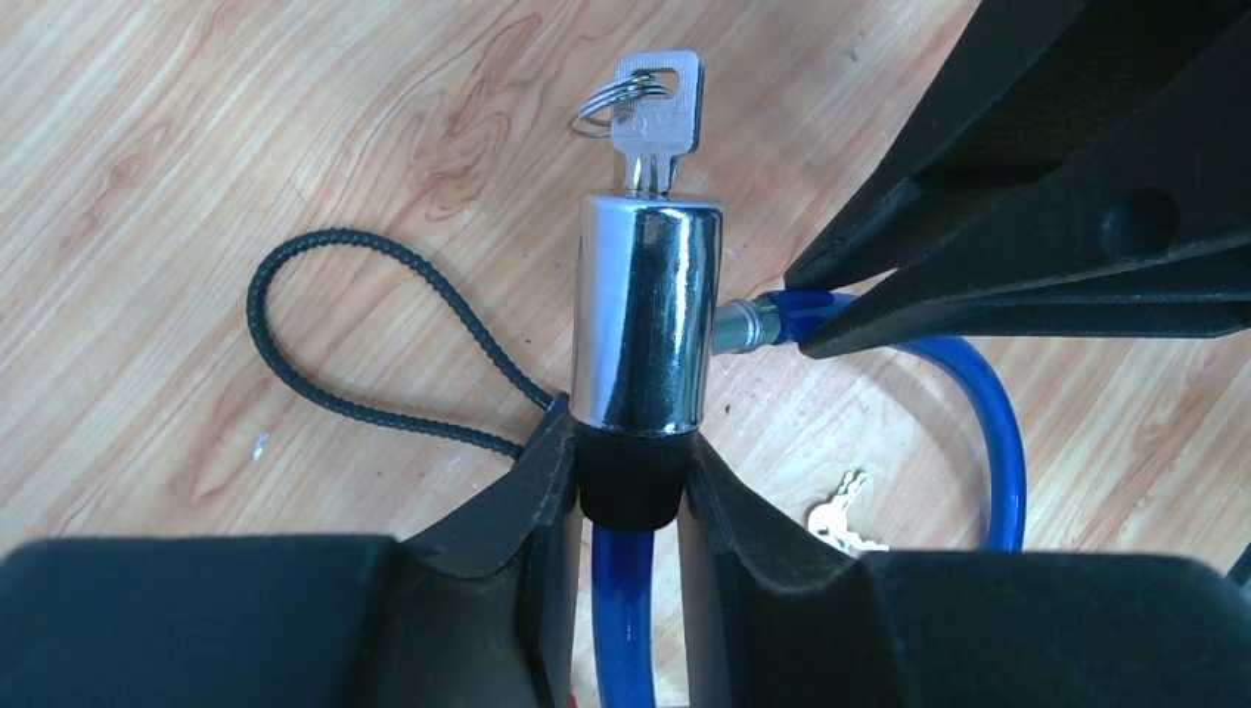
Please give distance of the chrome cylinder at pixel 649,257 from the silver key at pixel 654,126.
=> Straight line: 24 mm.
With the gripper opened to 9.7 mm, will the chrome cylinder at pixel 649,257 fit between the fingers?
=> Nope
Need to know how long the chrome cylinder at pixel 649,257 is before moving on.
=> Best guess, 39 mm.
